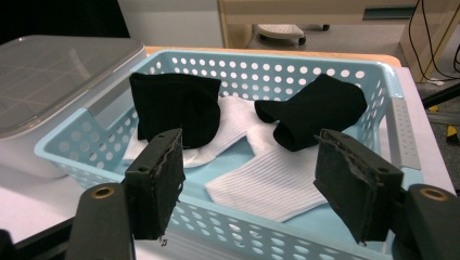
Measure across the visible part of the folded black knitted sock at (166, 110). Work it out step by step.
Physical span ≈ 9.5 cm
Endpoints: (136, 109), (218, 112)
Span in the image = √((218 − 136)² + (112 − 109)²) = 82 px
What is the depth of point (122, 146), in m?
0.291
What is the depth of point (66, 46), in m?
0.453
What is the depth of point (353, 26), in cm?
195.6
